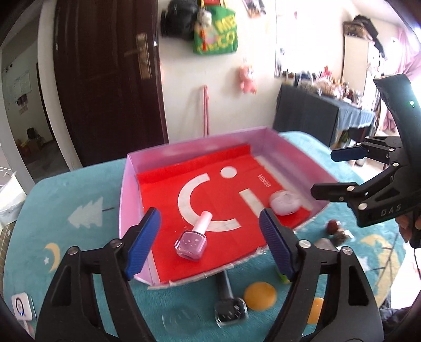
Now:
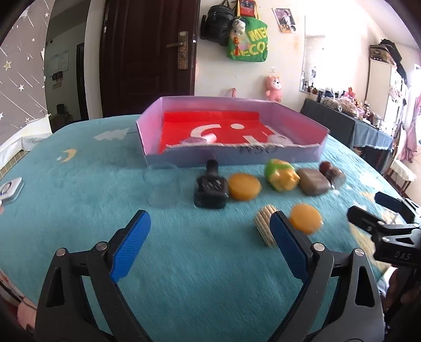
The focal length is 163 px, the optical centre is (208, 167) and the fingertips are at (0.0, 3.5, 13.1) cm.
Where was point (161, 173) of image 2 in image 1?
[167, 293]
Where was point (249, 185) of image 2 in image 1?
[265, 300]
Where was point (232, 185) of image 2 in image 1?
[249, 304]
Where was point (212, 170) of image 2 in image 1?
[224, 292]
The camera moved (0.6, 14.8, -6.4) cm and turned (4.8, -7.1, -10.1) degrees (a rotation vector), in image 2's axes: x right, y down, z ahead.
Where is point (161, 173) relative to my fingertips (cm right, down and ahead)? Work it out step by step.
Match in image 1: (167, 293)
Lens distortion: too large to triangulate
Estimated depth ≈ 21.4 cm
Right of the camera ≈ -6.4 cm
Down from the camera ≈ 0.7 cm
From the fingertips = (right, down, depth) − fingertips = (-6.4, 0.7, 21.4) − (0.0, 3.5, 13.1) = (-6.4, -2.8, 8.3) cm
Would closing now pinch that exact spot? no
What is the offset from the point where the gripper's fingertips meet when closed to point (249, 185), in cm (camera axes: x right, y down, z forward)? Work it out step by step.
Match in image 1: (265, 300)
Lens distortion: too large to triangulate
Estimated depth ≈ 17.7 cm
Right of the camera = (x − centre x) × depth / focal length = (249 − 208) × 17.7 / 163 = 4.5 cm
Down from the camera = (y − centre y) × depth / focal length = (185 − 167) × 17.7 / 163 = 2.0 cm
From the fingertips = (right, down, depth) − fingertips = (4.5, 2.0, 17.7) − (0.0, 3.5, 13.1) = (4.5, -1.5, 4.6) cm
Would closing now pinch that exact spot? no
